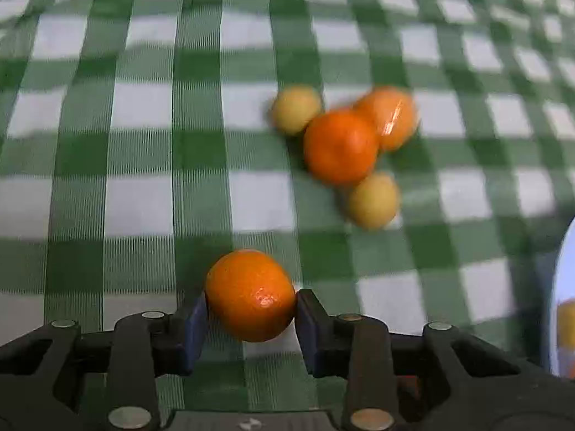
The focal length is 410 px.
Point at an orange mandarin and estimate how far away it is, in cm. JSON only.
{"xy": [251, 295], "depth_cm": 13.4}
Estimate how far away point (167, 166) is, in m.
0.20
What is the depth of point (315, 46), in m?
0.25
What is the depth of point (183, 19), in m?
0.25
